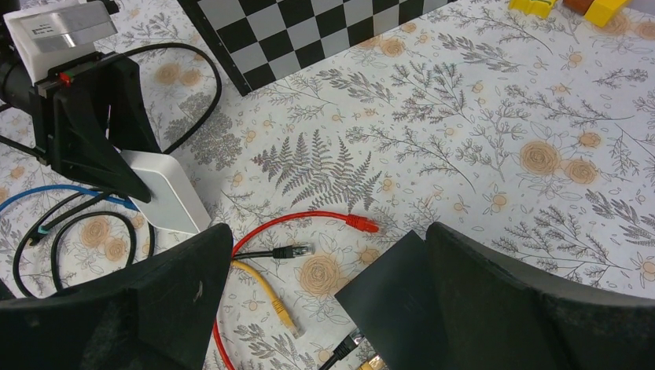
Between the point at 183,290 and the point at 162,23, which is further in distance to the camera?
the point at 162,23

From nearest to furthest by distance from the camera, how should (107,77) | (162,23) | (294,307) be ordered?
(107,77)
(294,307)
(162,23)

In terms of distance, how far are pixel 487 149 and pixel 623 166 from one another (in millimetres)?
130

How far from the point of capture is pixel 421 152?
38.4 centimetres

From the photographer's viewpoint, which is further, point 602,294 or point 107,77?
point 107,77

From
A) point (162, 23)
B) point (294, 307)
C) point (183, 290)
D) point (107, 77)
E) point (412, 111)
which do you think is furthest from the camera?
point (162, 23)

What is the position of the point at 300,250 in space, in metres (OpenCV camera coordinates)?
(-0.028, 0.069, 0.360)

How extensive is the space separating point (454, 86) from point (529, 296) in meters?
0.38

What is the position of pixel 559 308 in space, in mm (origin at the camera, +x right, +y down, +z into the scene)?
(44, 23, 63)

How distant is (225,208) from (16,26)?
0.24m

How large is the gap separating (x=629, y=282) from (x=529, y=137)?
164 mm

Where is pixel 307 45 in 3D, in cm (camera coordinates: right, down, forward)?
(-2.5, -17.3, 42.2)

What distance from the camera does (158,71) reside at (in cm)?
49.8

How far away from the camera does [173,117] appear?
46.3cm

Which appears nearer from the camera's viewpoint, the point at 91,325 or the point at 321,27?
the point at 91,325

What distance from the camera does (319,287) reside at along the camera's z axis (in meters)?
0.35

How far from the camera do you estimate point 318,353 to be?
328 millimetres

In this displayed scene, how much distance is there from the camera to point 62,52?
0.26m

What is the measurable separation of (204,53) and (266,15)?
0.555ft

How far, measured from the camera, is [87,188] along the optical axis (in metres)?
0.44

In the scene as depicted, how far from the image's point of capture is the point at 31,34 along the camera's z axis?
0.23m

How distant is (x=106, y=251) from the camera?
0.41 metres

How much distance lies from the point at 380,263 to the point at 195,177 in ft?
0.82
